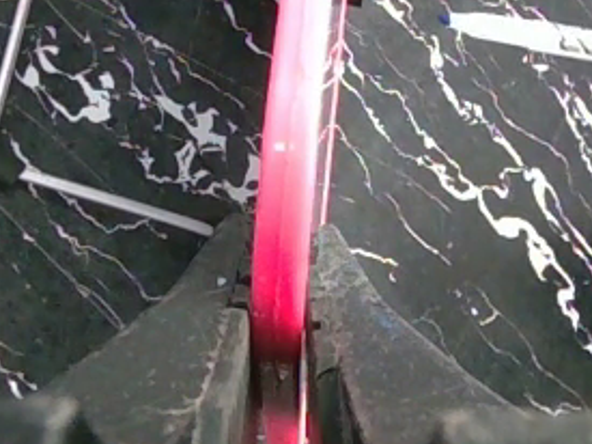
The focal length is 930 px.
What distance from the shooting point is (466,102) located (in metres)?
0.539

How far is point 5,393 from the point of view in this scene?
0.330 m

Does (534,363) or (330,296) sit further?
(534,363)

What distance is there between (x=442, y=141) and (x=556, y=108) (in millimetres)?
122

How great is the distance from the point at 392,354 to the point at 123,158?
306 mm

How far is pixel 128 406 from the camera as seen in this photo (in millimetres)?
78

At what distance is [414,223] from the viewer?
0.482 meters

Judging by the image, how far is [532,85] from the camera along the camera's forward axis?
58.7cm

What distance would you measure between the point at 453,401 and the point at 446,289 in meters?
0.409

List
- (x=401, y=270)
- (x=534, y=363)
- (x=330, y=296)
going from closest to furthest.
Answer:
1. (x=330, y=296)
2. (x=401, y=270)
3. (x=534, y=363)

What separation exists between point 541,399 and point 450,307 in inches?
3.04

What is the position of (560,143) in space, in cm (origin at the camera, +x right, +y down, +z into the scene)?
(16.8, -5.0, 58.7)

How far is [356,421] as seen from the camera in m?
0.073

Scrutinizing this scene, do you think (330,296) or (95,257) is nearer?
(330,296)

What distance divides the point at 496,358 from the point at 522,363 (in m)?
0.020

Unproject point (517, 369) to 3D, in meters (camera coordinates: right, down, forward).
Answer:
(0.117, 0.077, 0.501)

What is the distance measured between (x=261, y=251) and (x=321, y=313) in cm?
1.3

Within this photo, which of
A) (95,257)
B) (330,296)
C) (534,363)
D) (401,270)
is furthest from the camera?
(534,363)

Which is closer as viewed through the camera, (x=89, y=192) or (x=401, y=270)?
(x=89, y=192)

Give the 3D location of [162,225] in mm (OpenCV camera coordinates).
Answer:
(-55, 1, 388)

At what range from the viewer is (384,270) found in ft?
1.513

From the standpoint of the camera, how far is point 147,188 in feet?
1.271

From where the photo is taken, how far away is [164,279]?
38.2 centimetres
